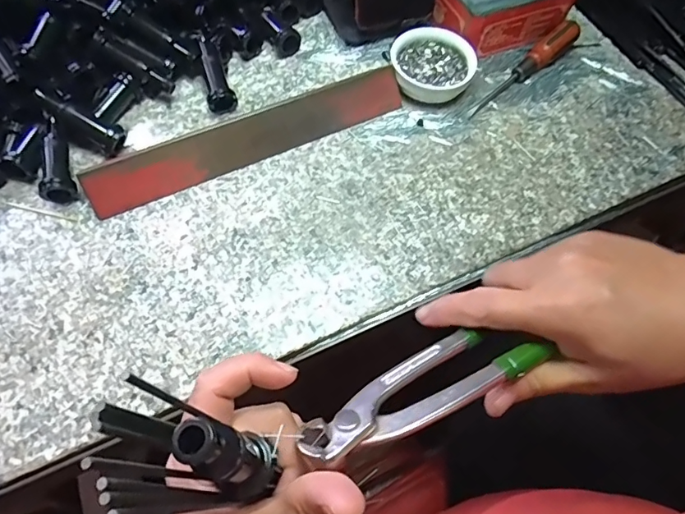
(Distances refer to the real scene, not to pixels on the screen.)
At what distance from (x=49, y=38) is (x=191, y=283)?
22.6cm

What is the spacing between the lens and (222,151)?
0.374m

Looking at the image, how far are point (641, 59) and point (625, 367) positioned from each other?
1.242 ft

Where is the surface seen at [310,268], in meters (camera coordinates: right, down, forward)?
(-0.023, 0.009, 0.349)

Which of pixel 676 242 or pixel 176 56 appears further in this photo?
pixel 676 242

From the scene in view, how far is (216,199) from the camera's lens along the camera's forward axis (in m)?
0.371

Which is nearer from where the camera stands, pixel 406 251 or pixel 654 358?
pixel 654 358

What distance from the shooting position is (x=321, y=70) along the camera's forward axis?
441 mm

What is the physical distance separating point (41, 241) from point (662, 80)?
55.8 centimetres

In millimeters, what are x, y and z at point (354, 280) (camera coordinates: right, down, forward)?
(9, 17, 346)

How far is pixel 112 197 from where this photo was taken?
0.351 metres

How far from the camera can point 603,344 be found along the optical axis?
226 millimetres

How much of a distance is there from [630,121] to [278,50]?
32.2 centimetres

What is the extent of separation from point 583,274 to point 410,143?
21.3 centimetres

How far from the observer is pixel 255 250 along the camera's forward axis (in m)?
0.353

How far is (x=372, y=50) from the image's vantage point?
454mm

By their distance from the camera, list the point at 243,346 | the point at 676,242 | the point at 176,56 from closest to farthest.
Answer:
the point at 243,346 < the point at 176,56 < the point at 676,242

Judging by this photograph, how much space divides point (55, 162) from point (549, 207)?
375 mm

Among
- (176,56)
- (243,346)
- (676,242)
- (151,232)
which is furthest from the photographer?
(676,242)

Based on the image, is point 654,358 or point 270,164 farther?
point 270,164

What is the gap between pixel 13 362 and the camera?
1.009 feet

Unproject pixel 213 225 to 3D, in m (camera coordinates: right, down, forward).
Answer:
(-0.096, -0.024, 0.360)

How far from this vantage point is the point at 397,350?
1.169 ft
